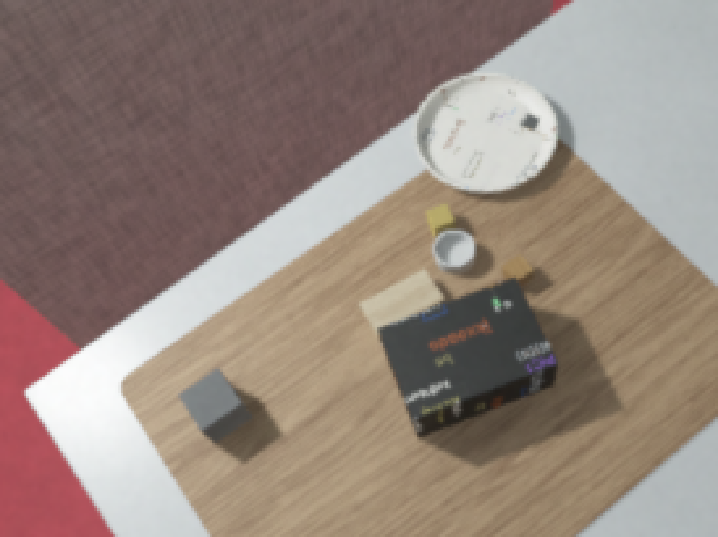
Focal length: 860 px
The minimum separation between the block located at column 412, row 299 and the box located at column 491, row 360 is 9 millimeters.
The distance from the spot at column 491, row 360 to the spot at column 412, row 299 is 108 millimeters.
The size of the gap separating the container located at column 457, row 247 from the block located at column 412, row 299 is 16 millimeters.
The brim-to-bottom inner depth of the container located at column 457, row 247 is 14 millimeters.
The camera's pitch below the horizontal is 62 degrees.
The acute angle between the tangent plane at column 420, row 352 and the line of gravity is 90 degrees.
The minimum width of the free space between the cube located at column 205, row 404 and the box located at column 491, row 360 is 129 millimeters.
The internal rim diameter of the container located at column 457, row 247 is 36 millimeters.
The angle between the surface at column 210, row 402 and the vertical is 89 degrees.
